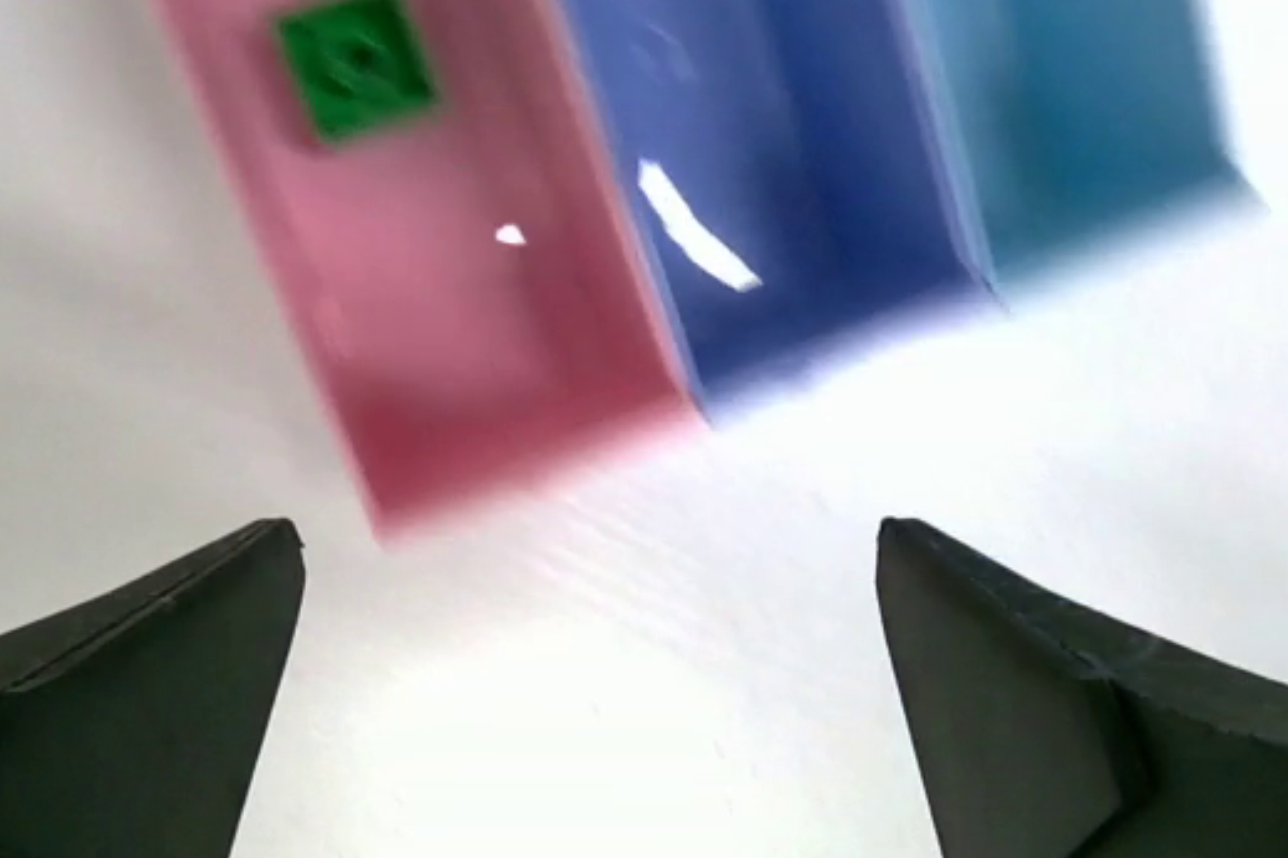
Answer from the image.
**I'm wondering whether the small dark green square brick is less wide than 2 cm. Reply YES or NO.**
NO

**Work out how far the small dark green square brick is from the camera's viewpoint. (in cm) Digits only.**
23.9

